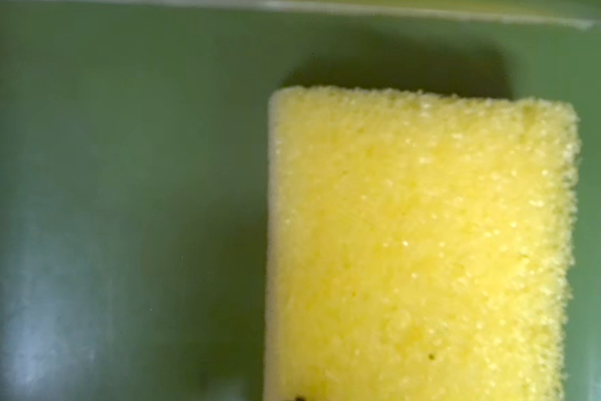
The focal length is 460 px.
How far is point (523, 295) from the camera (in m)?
0.105
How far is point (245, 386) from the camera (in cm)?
11.6
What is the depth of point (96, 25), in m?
0.108
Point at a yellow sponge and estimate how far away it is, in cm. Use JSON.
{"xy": [421, 305], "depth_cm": 10.0}
